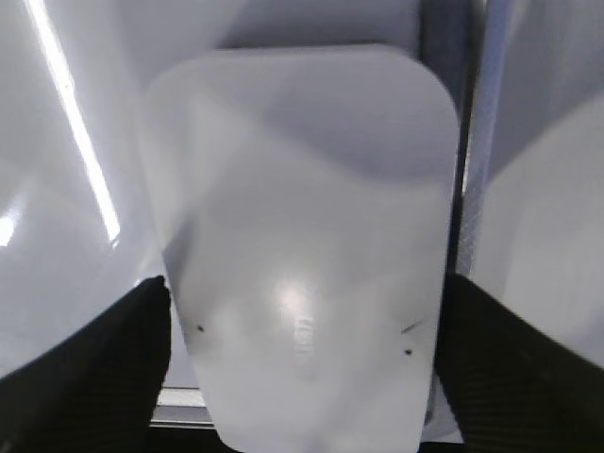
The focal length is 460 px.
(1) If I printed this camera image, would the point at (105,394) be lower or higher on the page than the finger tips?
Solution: lower
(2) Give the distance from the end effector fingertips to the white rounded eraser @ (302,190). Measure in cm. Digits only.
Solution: 3.7
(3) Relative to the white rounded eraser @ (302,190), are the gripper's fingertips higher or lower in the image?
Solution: lower
